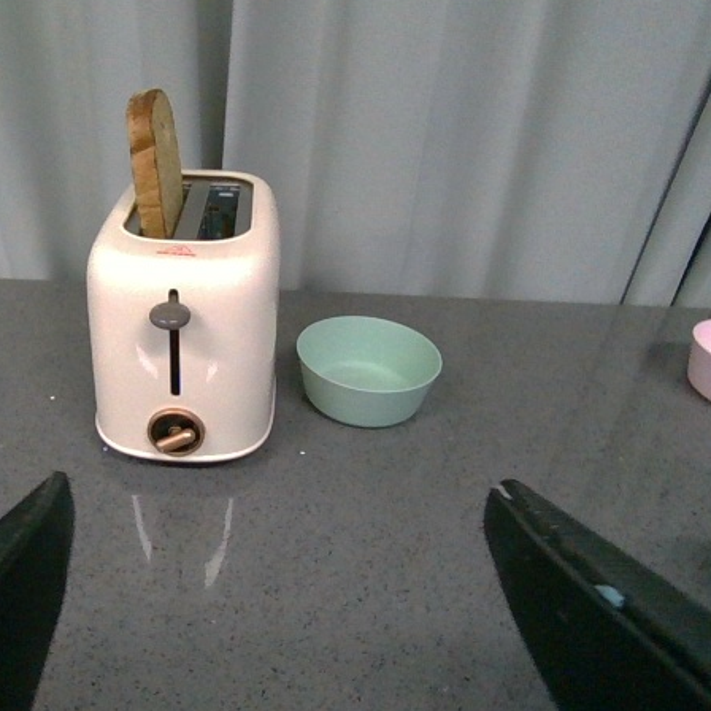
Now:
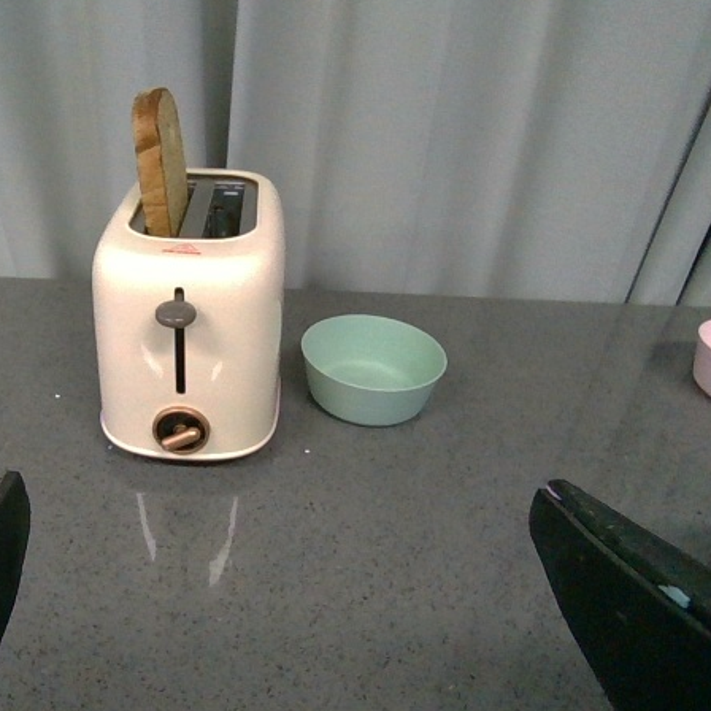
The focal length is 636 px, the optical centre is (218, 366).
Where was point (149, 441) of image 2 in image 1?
[144, 443]
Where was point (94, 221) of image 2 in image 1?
[89, 222]
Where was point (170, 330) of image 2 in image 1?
[165, 332]
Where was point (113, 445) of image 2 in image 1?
[108, 446]
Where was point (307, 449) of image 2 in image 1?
[302, 451]
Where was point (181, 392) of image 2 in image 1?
[176, 394]
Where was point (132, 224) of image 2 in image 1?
[127, 225]
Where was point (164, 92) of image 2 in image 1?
[158, 94]
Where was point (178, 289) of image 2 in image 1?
[172, 291]
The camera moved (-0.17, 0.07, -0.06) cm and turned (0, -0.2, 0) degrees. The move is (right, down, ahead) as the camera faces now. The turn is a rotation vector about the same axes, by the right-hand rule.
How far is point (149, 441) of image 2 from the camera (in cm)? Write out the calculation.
Same point in image 1: (144, 443)
Lens distortion: small
With the camera's turn undone = (144, 443) rotated by (0, 0.2, 0) degrees = (146, 443)
Shift in x = 146 - 149 = -3 px, too small to triangulate
Depth by eye ~ 44.8 cm
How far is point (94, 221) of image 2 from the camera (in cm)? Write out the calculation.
Same point in image 1: (89, 222)
Lens distortion: small
With the camera's turn undone = (89, 222) rotated by (0, 0.2, 0) degrees = (91, 222)
Shift in x = 91 - 94 = -3 px, too small to triangulate
Depth by eye ~ 71.9 cm
